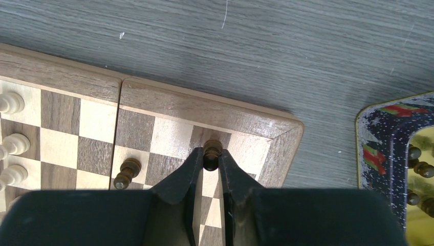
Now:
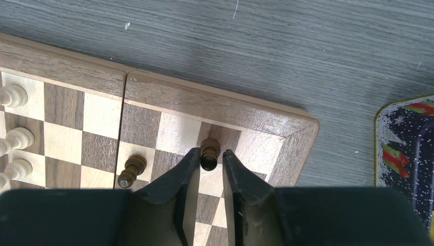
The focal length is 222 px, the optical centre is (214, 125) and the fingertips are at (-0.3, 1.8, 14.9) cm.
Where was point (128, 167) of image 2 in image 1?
[123, 170]
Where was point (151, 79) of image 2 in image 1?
[145, 85]
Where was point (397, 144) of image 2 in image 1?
[375, 143]
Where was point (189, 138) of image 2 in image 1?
[181, 141]
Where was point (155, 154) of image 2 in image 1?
[149, 157]
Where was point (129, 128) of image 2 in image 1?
[124, 132]
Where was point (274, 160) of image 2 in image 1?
[263, 161]
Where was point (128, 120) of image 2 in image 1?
[123, 125]
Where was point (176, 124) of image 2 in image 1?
[170, 128]
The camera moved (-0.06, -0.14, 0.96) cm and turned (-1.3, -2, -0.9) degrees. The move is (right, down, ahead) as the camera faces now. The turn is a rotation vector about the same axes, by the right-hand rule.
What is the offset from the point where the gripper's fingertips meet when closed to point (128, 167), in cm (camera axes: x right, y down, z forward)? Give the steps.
In image 1: (123, 170)
Lens distortion: small
With the camera's turn undone = (123, 170) rotated by (1.3, 2, 0.9) degrees = (132, 163)
Disparity in x = 132 - 128 = 4 px, too small to triangulate
Estimated depth: about 16.3 cm
Right of the camera = (x - centre x) * depth / focal length = (128 - 214) * 16.3 / 222 = -6.3 cm
Down from the camera = (y - centre y) * depth / focal length = (167 - 125) * 16.3 / 222 = 3.1 cm
From the fingertips = (right, down, depth) - fingertips = (-6.3, 3.1, 16.3) - (-0.3, 1.8, 14.9) = (-6.0, 1.3, 1.4) cm
If I closed now, would that point be between the fingertips? no
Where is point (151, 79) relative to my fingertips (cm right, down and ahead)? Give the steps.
In image 1: (145, 85)
Lens distortion: small
With the camera's turn undone = (145, 85) rotated by (1.3, 2, 0.9) degrees = (154, 79)
Disparity in x = 154 - 151 = 3 px, too small to triangulate
Estimated depth: about 15.3 cm
Right of the camera = (x - centre x) * depth / focal length = (151 - 214) * 15.3 / 222 = -4.3 cm
Down from the camera = (y - centre y) * depth / focal length = (79 - 125) * 15.3 / 222 = -3.2 cm
From the fingertips = (right, down, depth) - fingertips = (-4.3, -3.2, 15.3) - (-0.3, 1.8, 14.9) = (-4.0, -5.0, 0.4) cm
If I closed now, would that point be between the fingertips? no
